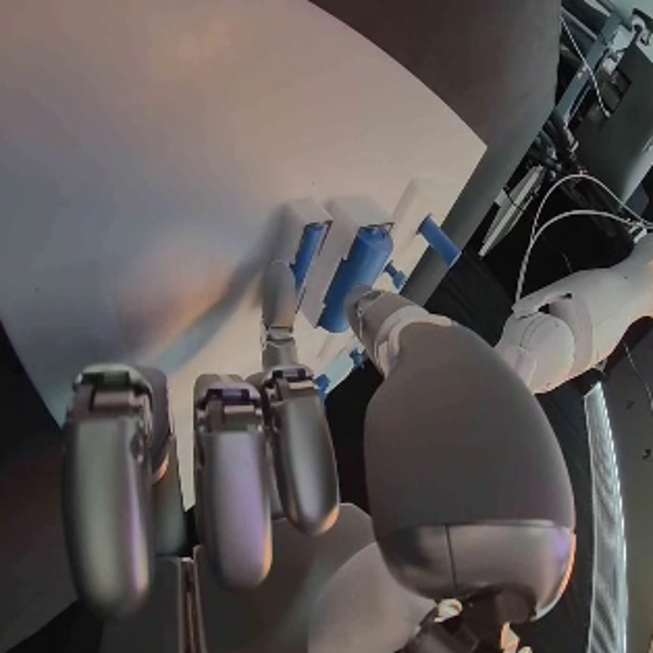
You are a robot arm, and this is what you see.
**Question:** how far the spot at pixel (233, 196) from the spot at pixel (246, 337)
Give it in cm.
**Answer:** 8.2

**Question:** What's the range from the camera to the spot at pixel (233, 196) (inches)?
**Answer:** 3.7

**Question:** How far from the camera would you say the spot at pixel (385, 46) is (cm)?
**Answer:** 9.5

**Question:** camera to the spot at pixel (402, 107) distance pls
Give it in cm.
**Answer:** 12.7

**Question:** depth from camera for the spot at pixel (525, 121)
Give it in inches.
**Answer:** 13.1

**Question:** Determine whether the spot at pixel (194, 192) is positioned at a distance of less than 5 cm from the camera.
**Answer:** nope

